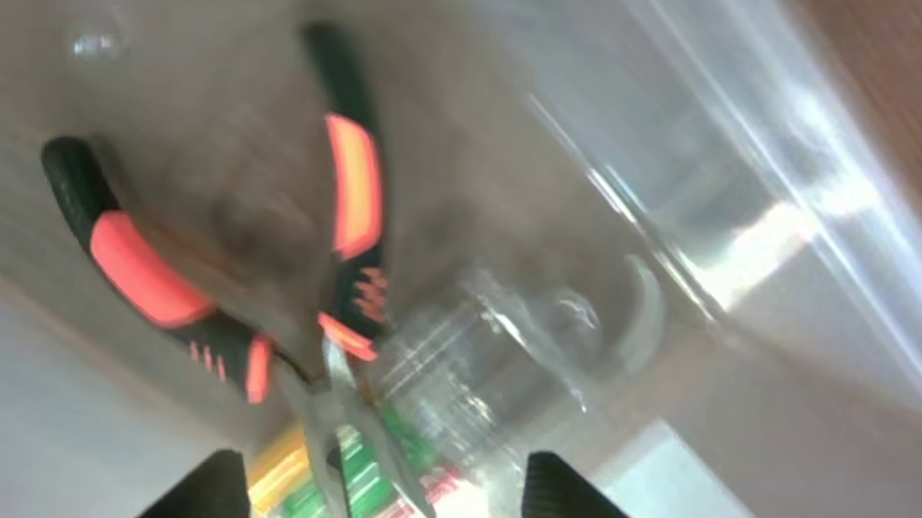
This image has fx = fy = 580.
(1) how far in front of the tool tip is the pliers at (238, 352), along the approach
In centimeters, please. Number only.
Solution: 6.9
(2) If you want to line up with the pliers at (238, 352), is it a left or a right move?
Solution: left
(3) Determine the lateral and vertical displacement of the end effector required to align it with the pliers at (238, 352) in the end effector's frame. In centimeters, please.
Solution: 4.2 to the left, 2.0 down
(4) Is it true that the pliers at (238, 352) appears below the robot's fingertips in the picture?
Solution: no
